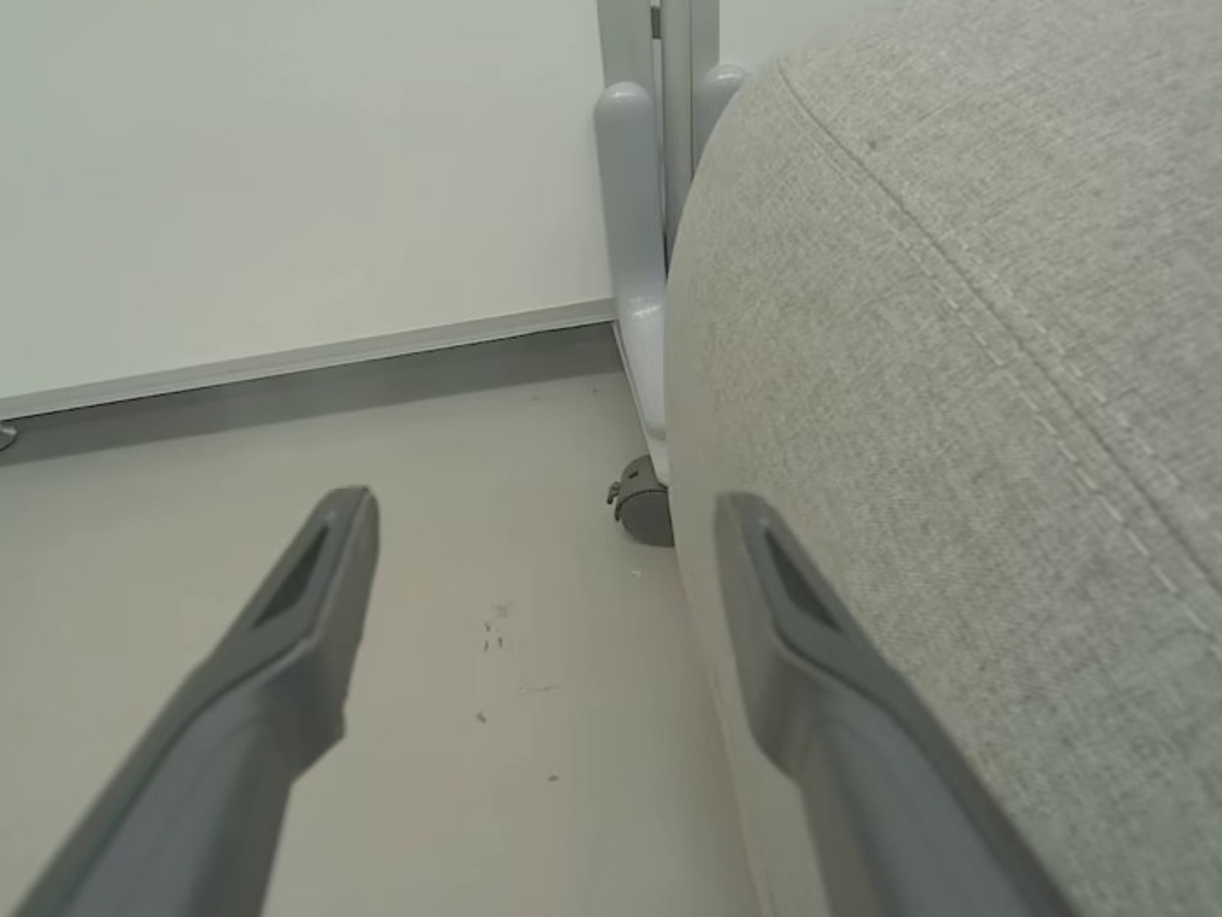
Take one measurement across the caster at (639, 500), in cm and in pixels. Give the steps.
Actual size: about 5.7 cm
Edge pixels: (623, 472), (667, 546)
Size in the image = sqrt((667 - 623)^2 + (546 - 472)^2) = 86 px
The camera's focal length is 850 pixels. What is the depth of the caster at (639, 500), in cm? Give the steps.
Depth = focal length * actual size / size in the image = 850 * 5.7 / 86 = 56.3 cm
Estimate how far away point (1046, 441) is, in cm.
13.9
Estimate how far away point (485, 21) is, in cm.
52.6
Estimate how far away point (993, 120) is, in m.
0.194
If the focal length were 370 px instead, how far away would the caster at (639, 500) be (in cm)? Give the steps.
Depth = focal length * actual size / size in the image = 370 * 5.7 / 86 = 24.5 cm
